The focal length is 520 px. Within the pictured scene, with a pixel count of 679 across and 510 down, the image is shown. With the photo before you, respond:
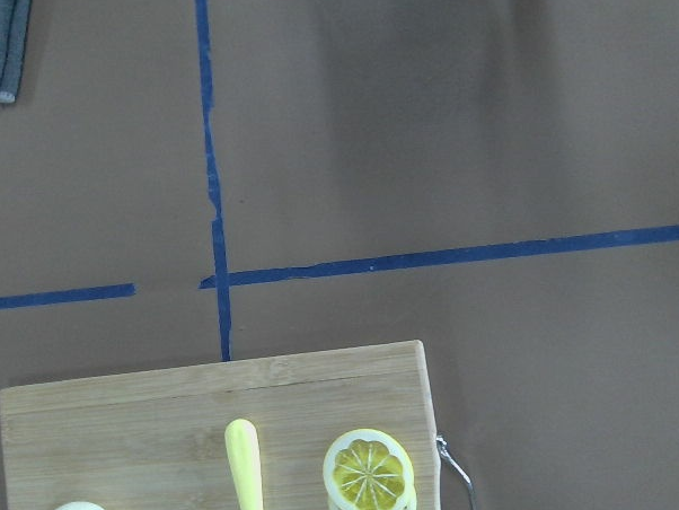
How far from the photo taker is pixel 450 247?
360 millimetres

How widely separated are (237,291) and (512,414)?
0.211 m

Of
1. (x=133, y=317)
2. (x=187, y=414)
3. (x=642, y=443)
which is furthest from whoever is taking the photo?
(x=133, y=317)

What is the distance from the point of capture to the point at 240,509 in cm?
35.7

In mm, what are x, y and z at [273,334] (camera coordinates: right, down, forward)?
(-48, 58, 382)

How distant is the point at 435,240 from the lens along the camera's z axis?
362 mm

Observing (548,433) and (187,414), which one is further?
(187,414)

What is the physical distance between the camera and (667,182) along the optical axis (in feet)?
1.100

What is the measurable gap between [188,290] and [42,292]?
0.421ft

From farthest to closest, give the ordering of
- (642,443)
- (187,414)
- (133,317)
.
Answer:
(133,317)
(187,414)
(642,443)

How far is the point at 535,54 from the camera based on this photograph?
0.355 metres

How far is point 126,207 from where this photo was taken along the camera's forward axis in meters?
0.410

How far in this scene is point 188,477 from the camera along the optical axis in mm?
371

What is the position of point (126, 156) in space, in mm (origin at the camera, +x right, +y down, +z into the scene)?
(-167, -78, 412)

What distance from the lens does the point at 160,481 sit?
0.375 metres

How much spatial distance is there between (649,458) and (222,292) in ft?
1.013

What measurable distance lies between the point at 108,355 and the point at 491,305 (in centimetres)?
29.1

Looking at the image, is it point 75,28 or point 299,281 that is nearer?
point 299,281

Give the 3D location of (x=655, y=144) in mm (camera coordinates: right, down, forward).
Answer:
(206, -72, 338)

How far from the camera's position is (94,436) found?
38.8 cm

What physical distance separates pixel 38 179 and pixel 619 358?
455 mm

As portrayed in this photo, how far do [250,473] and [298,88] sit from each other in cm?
27.5

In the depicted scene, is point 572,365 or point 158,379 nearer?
point 572,365
